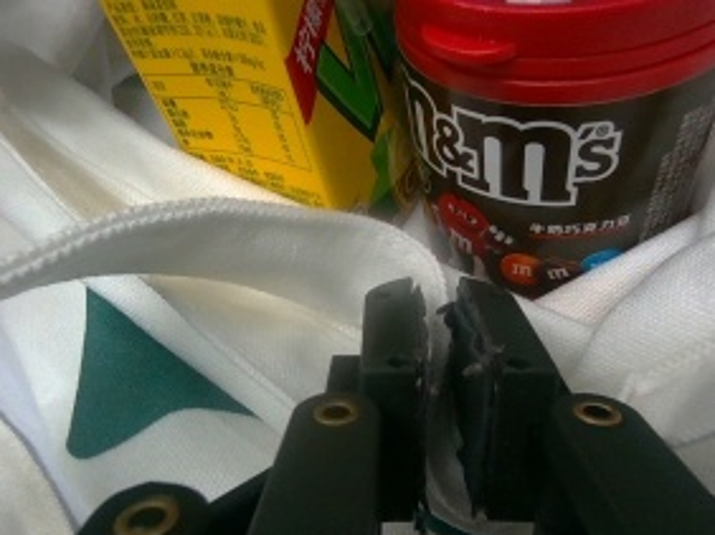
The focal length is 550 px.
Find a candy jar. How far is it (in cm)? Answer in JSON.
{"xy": [566, 125], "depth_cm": 9.3}
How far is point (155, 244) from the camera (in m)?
0.076
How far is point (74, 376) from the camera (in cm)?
13.5
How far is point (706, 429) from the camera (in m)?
0.084
